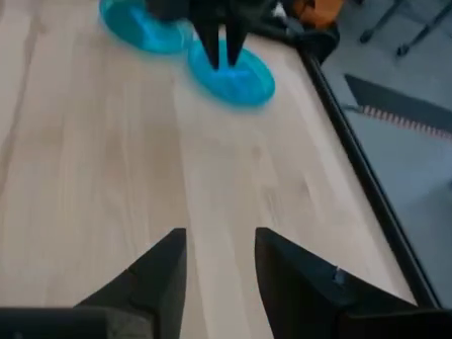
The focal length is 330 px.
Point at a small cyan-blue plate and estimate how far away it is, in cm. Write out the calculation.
Location: (241, 84)
Endpoints: (189, 49), (272, 95)
Apparent span = sqrt((272 - 189)^2 + (95 - 49)^2) = 95 px
Actual span: about 15.5 cm
Distance = focal length * actual span / apparent span = 330 * 15.5 / 95 = 53.8 cm
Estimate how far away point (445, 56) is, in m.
4.277
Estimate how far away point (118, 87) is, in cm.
43.7
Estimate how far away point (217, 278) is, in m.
0.333
